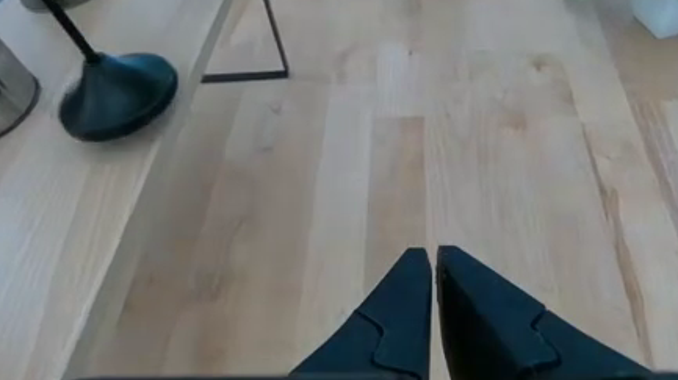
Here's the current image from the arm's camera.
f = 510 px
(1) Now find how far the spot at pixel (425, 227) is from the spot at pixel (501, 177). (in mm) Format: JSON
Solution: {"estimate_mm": 81}
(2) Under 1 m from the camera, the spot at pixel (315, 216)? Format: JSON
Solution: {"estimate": true}
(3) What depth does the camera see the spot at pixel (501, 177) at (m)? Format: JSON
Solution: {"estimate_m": 0.418}
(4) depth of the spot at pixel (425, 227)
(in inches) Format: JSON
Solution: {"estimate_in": 15.9}
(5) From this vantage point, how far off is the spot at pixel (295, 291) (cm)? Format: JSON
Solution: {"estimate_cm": 39.1}
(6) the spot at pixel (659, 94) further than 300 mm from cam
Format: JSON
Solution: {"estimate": true}
